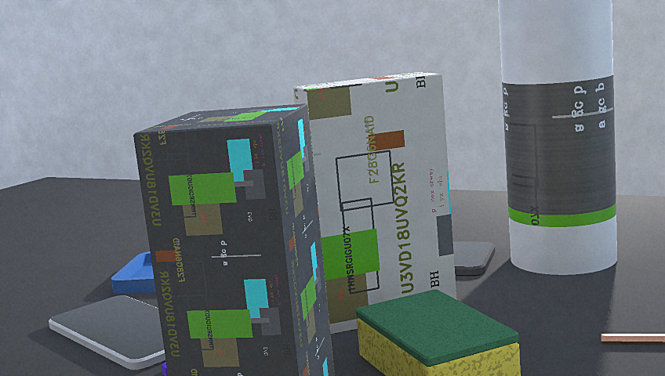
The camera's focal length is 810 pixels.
| the sponge at pixel (435,338) vs pixel (205,312) nearer | Pixel (205,312). |
| the phone at pixel (116,330) vs pixel (238,275) nearer | Pixel (238,275). |
| which nearer pixel (494,339) vs the box at pixel (380,189) | Pixel (494,339). |
| pixel (462,269) or pixel (336,240) nearer camera | Pixel (336,240). |
| the sponge at pixel (435,338) ↔ the box at pixel (380,189) distance | 135 mm. |
| distance from camera to pixel (236,327) | 397 mm. |
